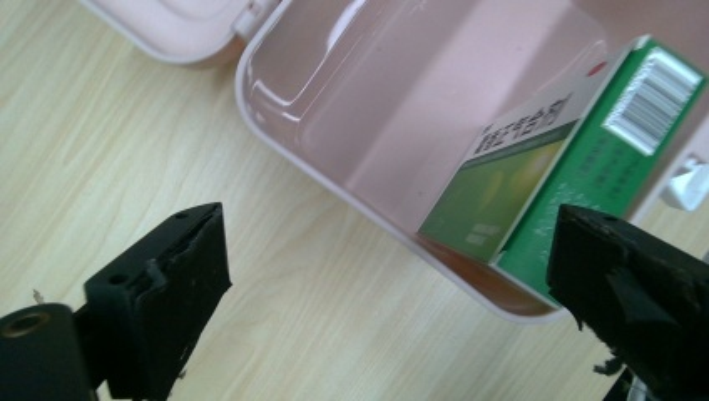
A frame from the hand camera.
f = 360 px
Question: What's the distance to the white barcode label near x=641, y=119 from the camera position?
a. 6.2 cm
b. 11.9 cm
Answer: b

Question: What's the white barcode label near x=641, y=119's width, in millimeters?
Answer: 19 mm

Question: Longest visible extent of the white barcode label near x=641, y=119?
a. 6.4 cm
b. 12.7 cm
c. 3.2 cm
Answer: c

